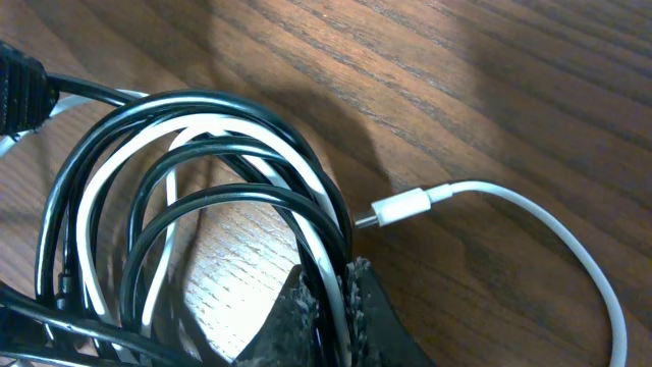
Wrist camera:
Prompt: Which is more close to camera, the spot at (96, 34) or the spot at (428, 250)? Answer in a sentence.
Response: The nearer one is the spot at (428, 250).

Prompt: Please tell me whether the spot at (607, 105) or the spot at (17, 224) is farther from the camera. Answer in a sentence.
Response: The spot at (17, 224), it's more distant.

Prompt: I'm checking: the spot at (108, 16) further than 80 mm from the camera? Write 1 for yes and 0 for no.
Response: 1

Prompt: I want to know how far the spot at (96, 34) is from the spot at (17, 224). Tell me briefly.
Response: Best guess: 84 mm.

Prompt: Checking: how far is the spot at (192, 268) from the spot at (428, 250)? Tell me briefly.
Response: Close to 82 mm.

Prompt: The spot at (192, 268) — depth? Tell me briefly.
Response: About 117 mm.

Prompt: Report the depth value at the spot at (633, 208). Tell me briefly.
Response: 97 mm, roughly.

